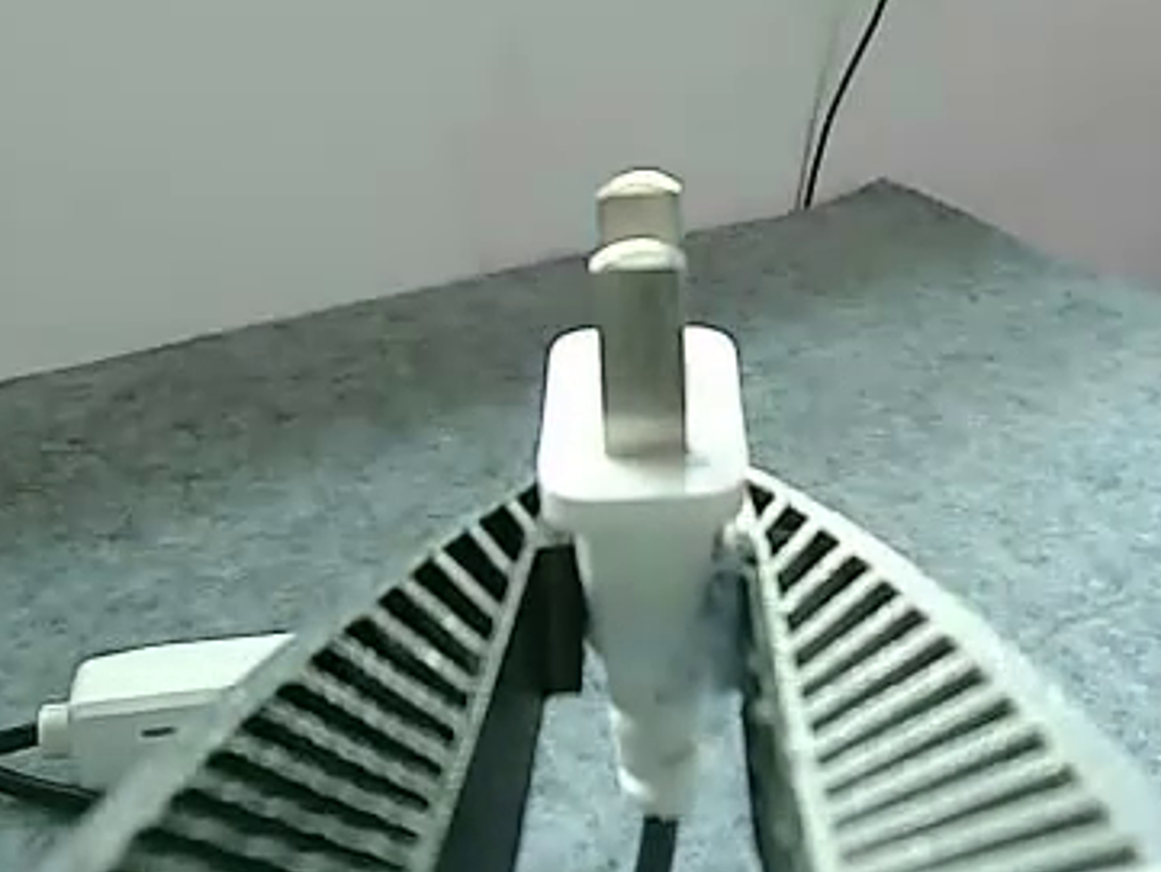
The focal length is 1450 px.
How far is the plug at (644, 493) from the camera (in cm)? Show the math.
Real span ≈ 1.6 cm
Edges: (541, 484), (743, 502)
Span in pixels = √((743 − 541)² + (502 − 484)²) = 203 px
Distance from the camera = focal length × real span / span in pixels = 1450 × 1.6 / 203 = 11.4 cm
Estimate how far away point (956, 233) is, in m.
0.73
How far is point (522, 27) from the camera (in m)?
0.60
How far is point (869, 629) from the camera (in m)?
0.10
